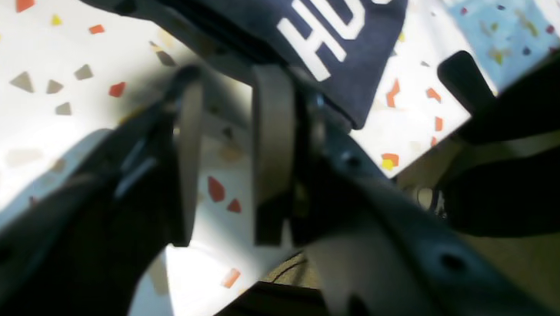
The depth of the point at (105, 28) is 18 centimetres.
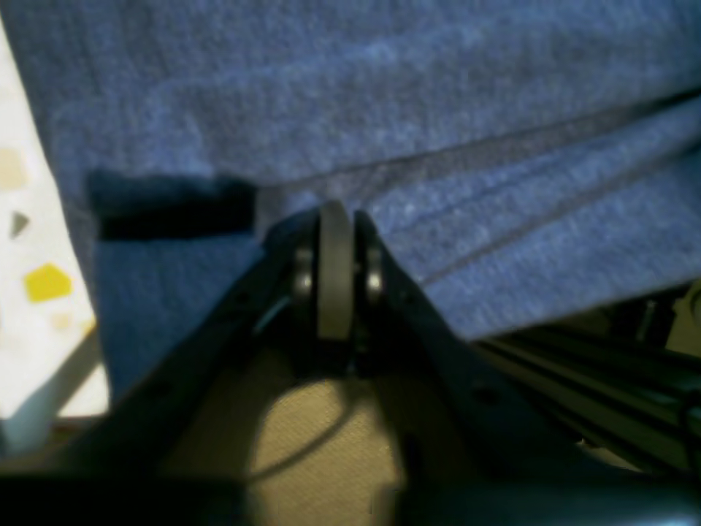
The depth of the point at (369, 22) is 12 centimetres.
